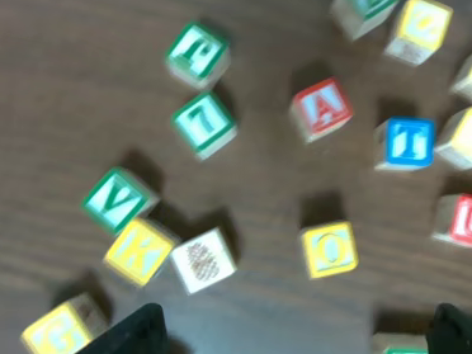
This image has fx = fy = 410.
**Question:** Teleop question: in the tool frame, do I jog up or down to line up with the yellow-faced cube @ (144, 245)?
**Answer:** Shift down.

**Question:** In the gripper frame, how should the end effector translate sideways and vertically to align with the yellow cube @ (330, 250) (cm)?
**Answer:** Move the gripper 2.3 cm right and 8.2 cm down.

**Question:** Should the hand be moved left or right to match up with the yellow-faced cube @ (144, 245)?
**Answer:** Should be left.

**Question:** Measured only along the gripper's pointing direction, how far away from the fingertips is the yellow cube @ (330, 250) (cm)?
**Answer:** The yellow cube @ (330, 250): 14.5 cm.

